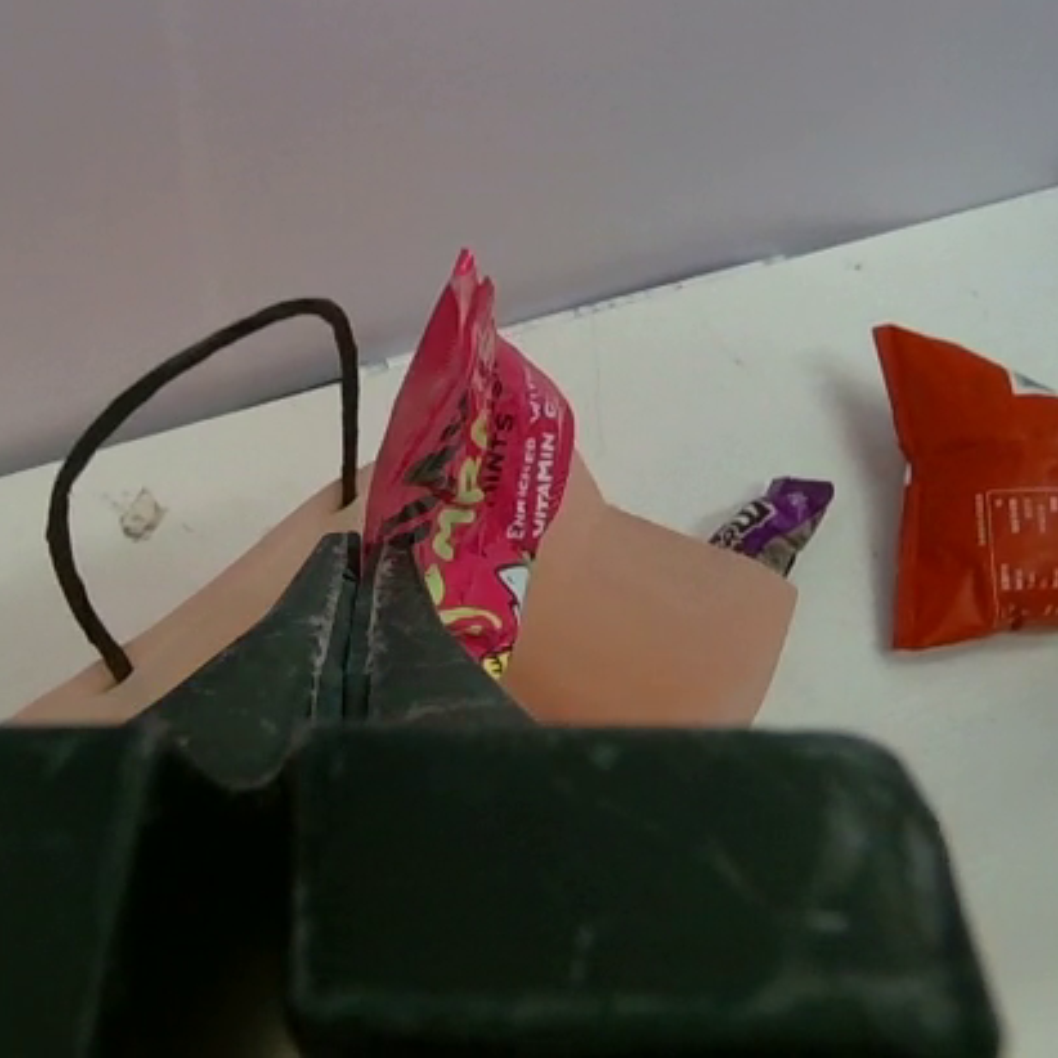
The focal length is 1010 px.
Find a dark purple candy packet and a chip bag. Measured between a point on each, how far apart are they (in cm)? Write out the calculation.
Dark purple candy packet: at (770, 529), depth ≈ 53.8 cm
Chip bag: at (1056, 516), depth ≈ 51.1 cm
Gap across the image ≈ 13.8 cm
Depth gap = 53.8 − 51.1 = 2.7 cm
Distance = √(gap across the image² + depth gap²) = √(13.8² + 2.7²) = 14.1 cm
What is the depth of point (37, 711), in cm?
24.2
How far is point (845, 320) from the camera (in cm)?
67.0
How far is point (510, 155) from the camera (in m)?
0.525
